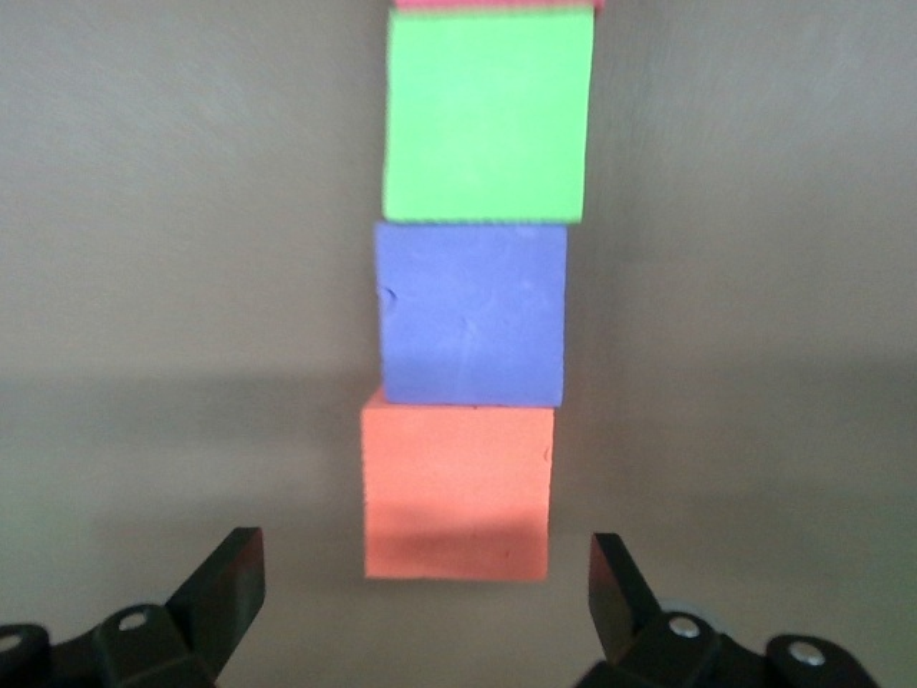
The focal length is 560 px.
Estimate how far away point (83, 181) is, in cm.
22.7
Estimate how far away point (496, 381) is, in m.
0.176
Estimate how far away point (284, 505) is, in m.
0.251
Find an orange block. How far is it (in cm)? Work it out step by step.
Location: (456, 476)
Edge pixels: (364, 483), (549, 487)
Size in pixels = sqrt((549 - 364)^2 + (487 - 483)^2) = 185 px
Actual size ≈ 5.9 cm
Distance = focal length * actual size / size in pixels = 560 * 5.9 / 185 = 17.9 cm
